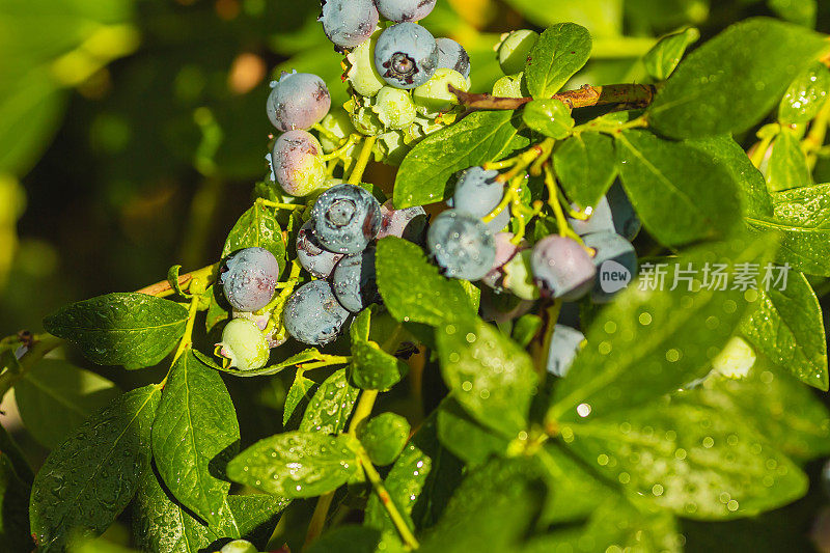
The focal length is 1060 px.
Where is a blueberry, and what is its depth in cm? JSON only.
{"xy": [611, 264], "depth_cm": 20.6}
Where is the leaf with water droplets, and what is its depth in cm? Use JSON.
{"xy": [689, 461], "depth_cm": 18.1}
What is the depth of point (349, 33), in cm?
24.6
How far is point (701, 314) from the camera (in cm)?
17.8
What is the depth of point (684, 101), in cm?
20.9
